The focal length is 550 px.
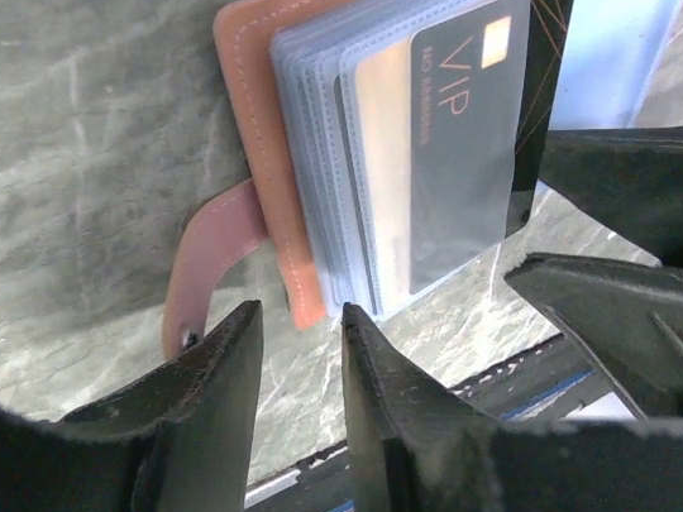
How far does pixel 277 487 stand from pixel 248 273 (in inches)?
5.34

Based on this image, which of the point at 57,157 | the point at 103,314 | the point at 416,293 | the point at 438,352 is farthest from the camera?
the point at 438,352

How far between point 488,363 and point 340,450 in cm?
9.4

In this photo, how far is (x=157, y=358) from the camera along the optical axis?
159 millimetres

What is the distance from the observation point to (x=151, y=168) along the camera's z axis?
0.401 ft

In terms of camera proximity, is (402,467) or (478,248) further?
(478,248)

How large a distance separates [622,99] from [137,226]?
0.17 meters

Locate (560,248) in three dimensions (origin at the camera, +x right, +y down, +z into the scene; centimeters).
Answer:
(10.3, -0.4, 25.9)

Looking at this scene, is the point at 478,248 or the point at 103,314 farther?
the point at 478,248

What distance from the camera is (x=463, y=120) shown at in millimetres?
140

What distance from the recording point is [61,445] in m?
0.04

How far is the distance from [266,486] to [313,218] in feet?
0.50

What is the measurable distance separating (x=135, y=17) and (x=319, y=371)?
144mm

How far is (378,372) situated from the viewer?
0.10 metres

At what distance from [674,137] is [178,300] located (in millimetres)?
149

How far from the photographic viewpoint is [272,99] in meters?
0.12

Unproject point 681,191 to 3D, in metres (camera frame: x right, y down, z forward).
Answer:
(0.107, -0.020, 0.174)

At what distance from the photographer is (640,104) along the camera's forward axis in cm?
20.3

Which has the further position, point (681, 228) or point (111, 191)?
point (681, 228)

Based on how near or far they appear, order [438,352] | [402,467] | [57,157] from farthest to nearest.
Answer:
1. [438,352]
2. [57,157]
3. [402,467]

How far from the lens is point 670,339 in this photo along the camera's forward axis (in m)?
0.14

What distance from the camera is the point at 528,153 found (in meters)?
0.17

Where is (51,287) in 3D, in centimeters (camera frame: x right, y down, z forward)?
(-6.9, 0.7, 12.6)
